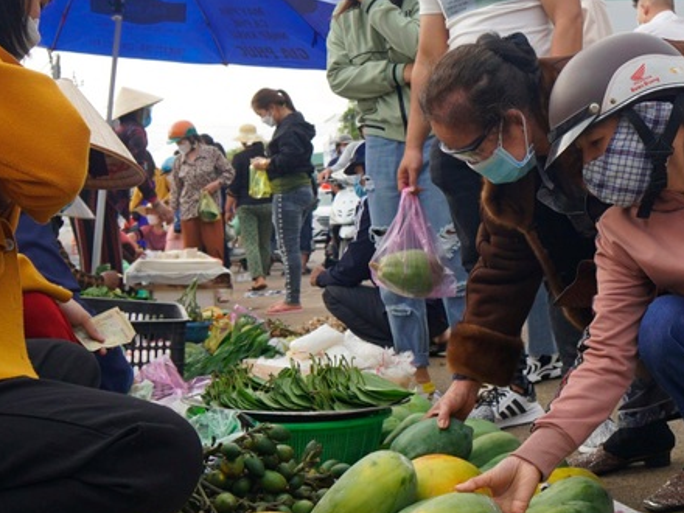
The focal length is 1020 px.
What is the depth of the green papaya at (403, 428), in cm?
352.9
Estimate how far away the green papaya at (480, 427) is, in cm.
354.7
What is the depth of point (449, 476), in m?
2.945
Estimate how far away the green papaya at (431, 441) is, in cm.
325.6
